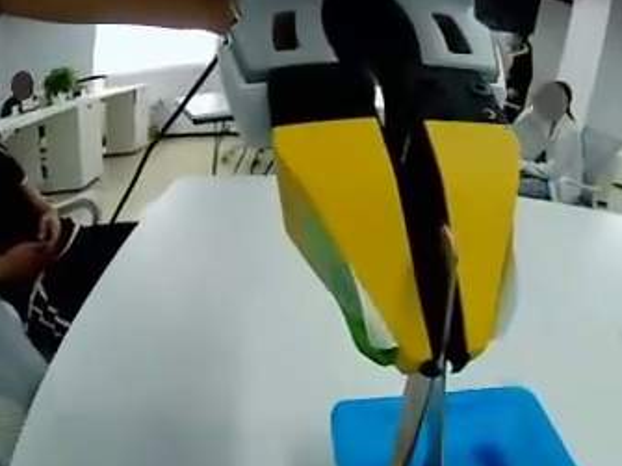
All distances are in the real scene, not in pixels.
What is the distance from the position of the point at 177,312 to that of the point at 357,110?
0.302 m

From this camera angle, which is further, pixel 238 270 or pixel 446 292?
pixel 238 270

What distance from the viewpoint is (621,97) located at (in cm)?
305.9

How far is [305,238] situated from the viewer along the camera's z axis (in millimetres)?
83

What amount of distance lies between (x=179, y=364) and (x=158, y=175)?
317.0 centimetres

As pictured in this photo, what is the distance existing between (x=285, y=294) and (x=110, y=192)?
2.946 m

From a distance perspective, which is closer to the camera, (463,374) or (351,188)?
(351,188)

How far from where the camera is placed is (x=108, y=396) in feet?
0.806

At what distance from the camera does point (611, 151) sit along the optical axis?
200.9 cm

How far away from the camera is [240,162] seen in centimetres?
324.5

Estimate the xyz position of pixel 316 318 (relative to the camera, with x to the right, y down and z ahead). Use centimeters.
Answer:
(0.4, 7.4, 34.0)

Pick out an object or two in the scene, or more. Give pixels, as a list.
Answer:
- tweezers (422, 418)

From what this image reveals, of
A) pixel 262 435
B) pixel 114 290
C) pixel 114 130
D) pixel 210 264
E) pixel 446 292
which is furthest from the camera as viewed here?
pixel 114 130

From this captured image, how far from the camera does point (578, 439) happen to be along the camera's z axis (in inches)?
8.11

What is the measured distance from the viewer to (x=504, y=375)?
273 mm

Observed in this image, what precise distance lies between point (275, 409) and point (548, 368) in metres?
0.233

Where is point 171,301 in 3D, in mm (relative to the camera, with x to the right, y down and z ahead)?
(-135, 59, 355)

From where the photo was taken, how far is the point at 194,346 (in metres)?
0.301
